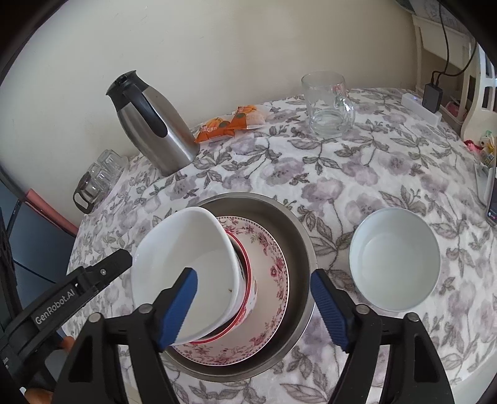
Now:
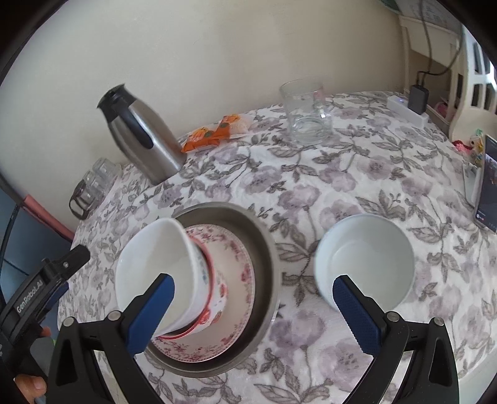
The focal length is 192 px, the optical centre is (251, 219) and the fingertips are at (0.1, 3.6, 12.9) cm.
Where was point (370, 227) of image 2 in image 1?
[399, 221]
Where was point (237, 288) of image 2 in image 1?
[267, 284]
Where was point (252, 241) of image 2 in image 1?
[281, 233]
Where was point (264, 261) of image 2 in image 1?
[296, 254]
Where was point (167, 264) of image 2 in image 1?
[193, 257]
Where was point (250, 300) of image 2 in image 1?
[284, 296]
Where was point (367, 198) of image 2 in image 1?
[390, 192]
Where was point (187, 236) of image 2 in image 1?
[221, 226]
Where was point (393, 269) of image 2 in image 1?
[419, 263]
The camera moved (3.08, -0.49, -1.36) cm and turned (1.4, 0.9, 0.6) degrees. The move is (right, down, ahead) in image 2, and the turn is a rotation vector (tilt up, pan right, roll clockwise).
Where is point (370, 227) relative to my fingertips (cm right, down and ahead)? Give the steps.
Match in image 1: (399, 221)
Lens distortion: too large to triangulate
Depth by eye: about 19.2 cm
Right of the camera: about 13.8 cm
Down from the camera: about 0.9 cm
Offset = (right, down, depth) - fingertips = (13.8, 0.9, 19.2) - (0.1, 3.6, 12.9) = (13.7, -2.7, 6.3) cm
Is that point where the fingertips would close? no
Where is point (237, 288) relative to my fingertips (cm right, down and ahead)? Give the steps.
Match in image 1: (267, 284)
Lens distortion: small
Corrected for the turn = (267, 284) rotated by (-1.4, -0.9, -0.6) degrees = (265, 289)
Disparity in x = 265 - 237 = 28 px
Pixels from centre = 265 - 251 = 14 px
Depth = (focal length * move right - pixels from centre * move ahead) / disparity = (192 * 3.08 - 14 * (-1.36)) / 28 = (591.36 - (-19.04)) / 28 = 610.4 / 28 = 21.8 cm
Right of the camera: about -1.7 cm
Down from the camera: about 8.2 cm
Offset = (right, down, depth) - fingertips = (-1.7, 8.2, 21.8) - (0.1, 3.6, 12.9) = (-1.8, 4.6, 8.9) cm
Is that point where the fingertips would close? no
